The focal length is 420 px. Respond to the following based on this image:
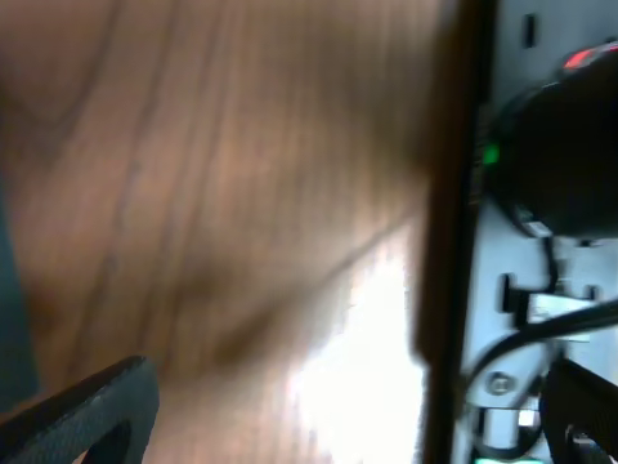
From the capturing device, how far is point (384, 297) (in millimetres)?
185

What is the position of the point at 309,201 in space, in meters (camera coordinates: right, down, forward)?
(0.001, -0.013, 0.184)

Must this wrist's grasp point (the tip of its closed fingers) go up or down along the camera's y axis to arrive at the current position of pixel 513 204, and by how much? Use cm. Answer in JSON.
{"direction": "up", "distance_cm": 4.5}

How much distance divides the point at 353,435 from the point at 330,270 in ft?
0.236

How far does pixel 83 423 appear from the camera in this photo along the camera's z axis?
0.075 m

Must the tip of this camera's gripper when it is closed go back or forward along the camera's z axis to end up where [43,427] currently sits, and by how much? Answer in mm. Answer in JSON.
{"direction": "back", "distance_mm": 28}

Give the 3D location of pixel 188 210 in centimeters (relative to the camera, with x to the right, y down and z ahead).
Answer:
(-4.9, -0.9, 17.7)

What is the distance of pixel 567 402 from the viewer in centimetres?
8.0

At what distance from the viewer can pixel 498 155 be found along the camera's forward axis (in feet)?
0.521

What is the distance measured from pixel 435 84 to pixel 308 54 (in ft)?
0.203

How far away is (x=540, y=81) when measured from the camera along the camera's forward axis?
16.7 centimetres

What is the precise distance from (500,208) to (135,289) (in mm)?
150

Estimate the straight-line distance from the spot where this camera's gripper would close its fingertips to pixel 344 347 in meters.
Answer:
0.088

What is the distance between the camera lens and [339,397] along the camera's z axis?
0.589 ft

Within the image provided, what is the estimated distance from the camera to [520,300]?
16.4 cm

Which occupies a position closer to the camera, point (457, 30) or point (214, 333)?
point (214, 333)

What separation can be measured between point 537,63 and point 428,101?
4.9cm

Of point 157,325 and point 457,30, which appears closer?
point 157,325

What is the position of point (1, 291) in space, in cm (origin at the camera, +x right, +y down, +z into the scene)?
(-11.5, 2.2, 16.6)

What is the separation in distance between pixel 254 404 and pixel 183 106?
0.417 ft

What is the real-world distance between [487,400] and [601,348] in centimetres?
5.8

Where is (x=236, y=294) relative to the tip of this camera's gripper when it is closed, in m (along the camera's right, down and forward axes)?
(-0.037, -0.008, 0.082)

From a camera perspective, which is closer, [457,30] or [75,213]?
[75,213]

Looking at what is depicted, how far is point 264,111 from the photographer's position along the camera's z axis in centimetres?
18.4

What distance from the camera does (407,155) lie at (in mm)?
191
